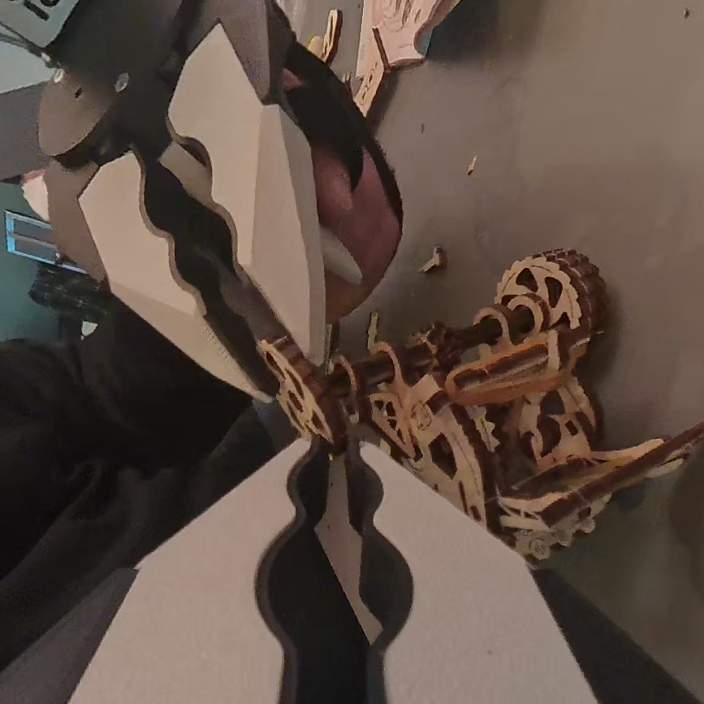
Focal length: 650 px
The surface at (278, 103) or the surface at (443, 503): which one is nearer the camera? The surface at (443, 503)
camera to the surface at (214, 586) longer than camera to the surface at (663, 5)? Nope
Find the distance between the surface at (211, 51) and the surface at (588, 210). 11.5 cm
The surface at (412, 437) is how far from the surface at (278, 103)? 8.7 cm
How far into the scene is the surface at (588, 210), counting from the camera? 21.3 cm
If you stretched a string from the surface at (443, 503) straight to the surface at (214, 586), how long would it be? 4.1 cm
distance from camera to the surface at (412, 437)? 15.8 cm
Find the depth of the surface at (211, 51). 19.7 cm
